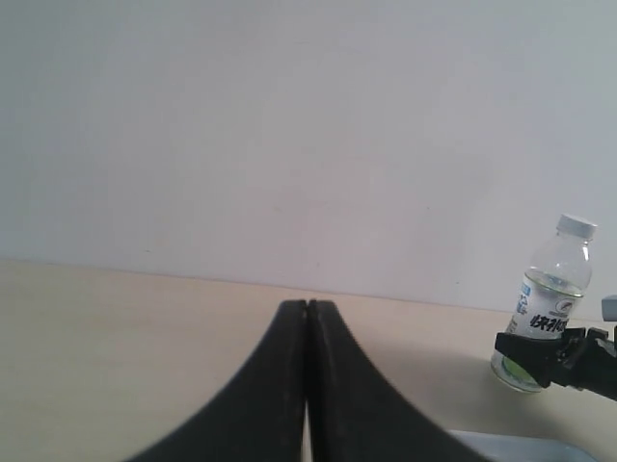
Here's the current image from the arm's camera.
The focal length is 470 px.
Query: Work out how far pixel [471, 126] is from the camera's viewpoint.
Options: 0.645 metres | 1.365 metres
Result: 0.645 metres
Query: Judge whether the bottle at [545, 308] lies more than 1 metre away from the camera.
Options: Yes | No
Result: No
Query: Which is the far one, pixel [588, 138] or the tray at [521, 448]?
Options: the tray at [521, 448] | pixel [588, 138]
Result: pixel [588, 138]
